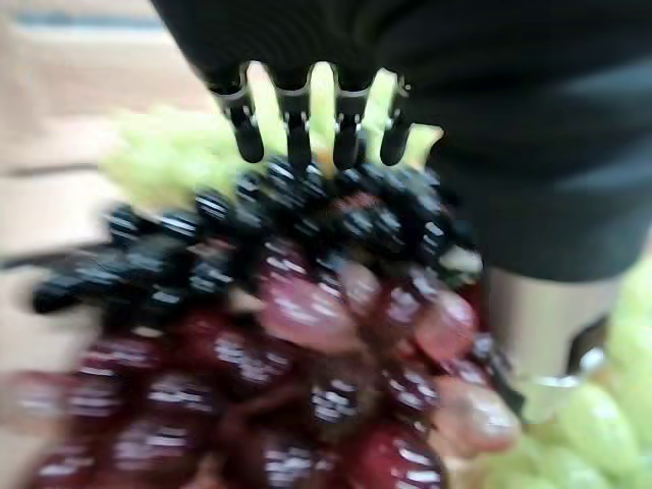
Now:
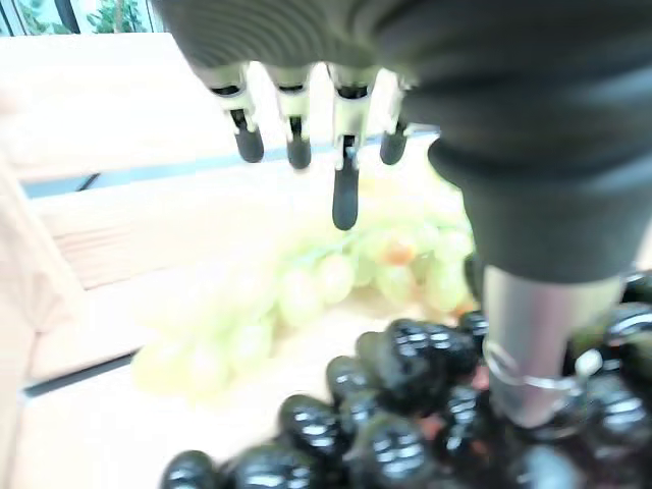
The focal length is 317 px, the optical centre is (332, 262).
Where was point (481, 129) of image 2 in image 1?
on the gripper
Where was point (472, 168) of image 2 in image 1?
on the gripper
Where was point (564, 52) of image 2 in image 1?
on the gripper
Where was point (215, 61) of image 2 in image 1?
on the gripper
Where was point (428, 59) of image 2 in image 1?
on the gripper
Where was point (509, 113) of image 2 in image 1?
on the gripper
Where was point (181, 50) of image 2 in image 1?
on the gripper
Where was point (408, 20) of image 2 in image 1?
on the gripper
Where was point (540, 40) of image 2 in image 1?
on the gripper
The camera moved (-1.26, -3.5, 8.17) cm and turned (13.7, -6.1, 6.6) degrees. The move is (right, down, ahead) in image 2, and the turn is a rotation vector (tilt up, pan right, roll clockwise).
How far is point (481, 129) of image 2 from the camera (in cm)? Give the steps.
In image 1: it moves with the camera, so can't triangulate
Depth by eye ≈ 5.2 cm
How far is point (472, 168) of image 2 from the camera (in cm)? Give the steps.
In image 1: it moves with the camera, so can't triangulate
Depth by eye ≈ 5.8 cm
